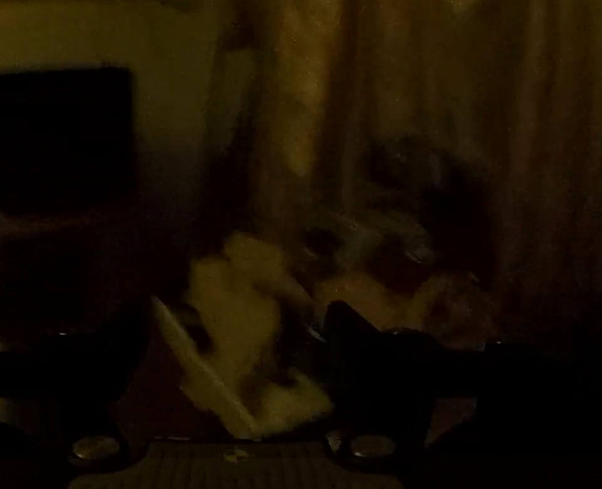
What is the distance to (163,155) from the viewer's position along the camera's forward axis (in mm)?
2146

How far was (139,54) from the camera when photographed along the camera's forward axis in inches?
83.12

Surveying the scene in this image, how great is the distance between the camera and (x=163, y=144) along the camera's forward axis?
2.15 m

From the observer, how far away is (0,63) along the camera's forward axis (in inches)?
70.39

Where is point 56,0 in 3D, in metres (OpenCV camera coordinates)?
(-1.188, -1.214, 1.880)

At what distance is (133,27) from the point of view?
2.08 metres

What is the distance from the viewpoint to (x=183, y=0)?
2.19 m

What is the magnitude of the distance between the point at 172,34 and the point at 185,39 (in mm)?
77

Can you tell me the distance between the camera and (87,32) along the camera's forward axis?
1.98 metres

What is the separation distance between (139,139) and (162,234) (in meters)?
0.45

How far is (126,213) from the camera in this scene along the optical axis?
6.313 feet

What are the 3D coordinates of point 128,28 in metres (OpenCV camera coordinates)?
(-0.847, -1.084, 2.071)

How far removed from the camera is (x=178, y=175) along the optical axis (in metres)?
2.18

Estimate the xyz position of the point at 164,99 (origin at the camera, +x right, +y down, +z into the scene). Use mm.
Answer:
(-654, -704, 2146)
